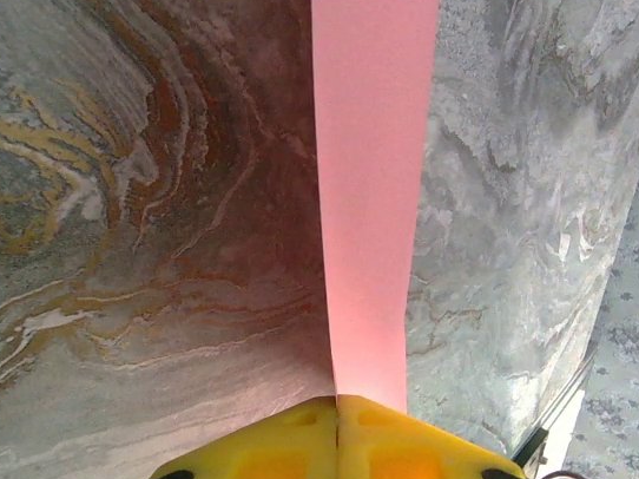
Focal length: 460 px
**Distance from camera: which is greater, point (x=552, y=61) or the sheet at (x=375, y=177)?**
Point (x=552, y=61).

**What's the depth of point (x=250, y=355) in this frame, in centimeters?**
Around 13 cm.

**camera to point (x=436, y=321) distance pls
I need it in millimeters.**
Around 208 mm.

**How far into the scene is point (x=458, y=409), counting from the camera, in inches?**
Around 10 in.

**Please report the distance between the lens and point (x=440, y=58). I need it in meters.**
Around 0.15 m.

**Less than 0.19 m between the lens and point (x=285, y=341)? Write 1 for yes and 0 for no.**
1

